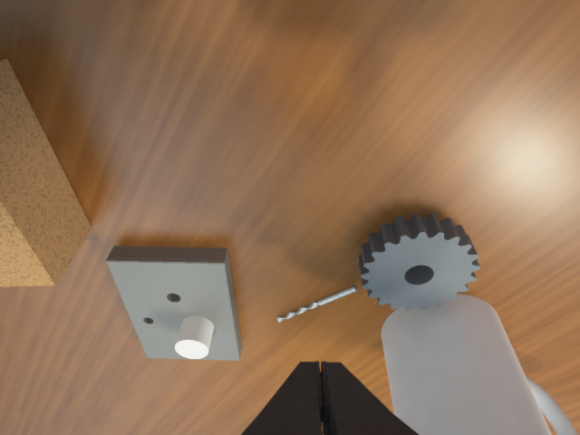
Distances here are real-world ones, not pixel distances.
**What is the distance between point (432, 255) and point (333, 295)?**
Around 6.4 cm

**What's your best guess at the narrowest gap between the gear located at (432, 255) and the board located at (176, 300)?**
Around 7.0 cm

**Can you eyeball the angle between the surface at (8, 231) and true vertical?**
Around 90 deg

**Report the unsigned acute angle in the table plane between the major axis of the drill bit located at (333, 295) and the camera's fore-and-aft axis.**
Around 52 deg

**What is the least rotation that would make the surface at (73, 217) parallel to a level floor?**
Around 90 deg

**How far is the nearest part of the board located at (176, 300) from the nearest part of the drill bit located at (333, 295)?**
Around 2.5 cm

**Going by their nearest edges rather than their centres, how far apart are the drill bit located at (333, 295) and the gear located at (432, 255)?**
Around 0.8 cm

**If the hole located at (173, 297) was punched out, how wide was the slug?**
Around 0.8 cm

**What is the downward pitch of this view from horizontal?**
Around 51 deg

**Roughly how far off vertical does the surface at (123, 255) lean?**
Around 0 deg

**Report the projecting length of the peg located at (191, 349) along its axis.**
Around 1.6 cm

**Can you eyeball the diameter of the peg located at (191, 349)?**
Around 1.9 cm

